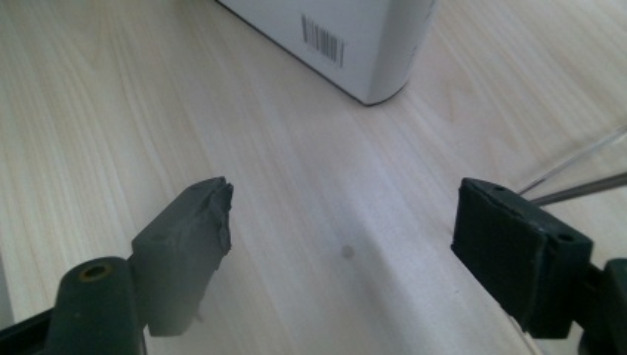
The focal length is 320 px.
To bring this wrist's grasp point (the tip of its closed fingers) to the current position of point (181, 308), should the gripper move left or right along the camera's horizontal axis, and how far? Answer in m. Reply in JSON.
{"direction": "left", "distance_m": 0.037}

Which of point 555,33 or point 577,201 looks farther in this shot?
point 555,33

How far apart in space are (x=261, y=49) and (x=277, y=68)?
0.69 inches

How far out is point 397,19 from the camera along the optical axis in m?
0.13

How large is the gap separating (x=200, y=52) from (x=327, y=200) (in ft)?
0.40

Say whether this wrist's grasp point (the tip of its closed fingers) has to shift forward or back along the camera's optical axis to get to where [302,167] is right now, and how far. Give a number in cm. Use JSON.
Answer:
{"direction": "forward", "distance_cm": 5.8}

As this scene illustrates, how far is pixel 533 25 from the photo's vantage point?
0.657 feet

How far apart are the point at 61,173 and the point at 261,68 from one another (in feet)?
0.40

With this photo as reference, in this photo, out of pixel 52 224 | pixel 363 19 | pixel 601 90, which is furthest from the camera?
pixel 601 90

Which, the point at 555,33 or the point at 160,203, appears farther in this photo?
the point at 555,33

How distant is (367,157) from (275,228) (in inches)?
2.40

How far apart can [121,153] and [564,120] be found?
0.25 metres

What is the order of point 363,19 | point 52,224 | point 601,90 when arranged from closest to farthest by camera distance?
point 363,19
point 52,224
point 601,90

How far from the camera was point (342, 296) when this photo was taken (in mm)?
150

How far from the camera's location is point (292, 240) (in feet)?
0.52

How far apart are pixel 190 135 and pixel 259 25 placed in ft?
0.26

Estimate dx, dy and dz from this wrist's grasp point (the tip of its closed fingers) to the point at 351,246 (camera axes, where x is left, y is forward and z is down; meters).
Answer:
(-0.010, 0.045, 0.027)

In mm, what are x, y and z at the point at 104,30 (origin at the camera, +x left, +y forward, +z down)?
(131, 200, -92)

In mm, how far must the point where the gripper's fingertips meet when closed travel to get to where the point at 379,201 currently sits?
58

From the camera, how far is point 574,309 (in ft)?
0.21

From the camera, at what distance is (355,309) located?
148 millimetres

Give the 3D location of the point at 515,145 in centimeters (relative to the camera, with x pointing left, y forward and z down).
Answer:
(-11.1, 17.5, -1.7)

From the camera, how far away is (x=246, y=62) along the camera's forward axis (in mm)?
193

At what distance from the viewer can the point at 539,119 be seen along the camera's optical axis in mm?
180

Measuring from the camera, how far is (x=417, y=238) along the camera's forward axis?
15.9 centimetres

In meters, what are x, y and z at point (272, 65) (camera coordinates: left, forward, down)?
(0.024, 0.192, -0.067)

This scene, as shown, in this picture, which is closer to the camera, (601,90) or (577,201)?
(577,201)
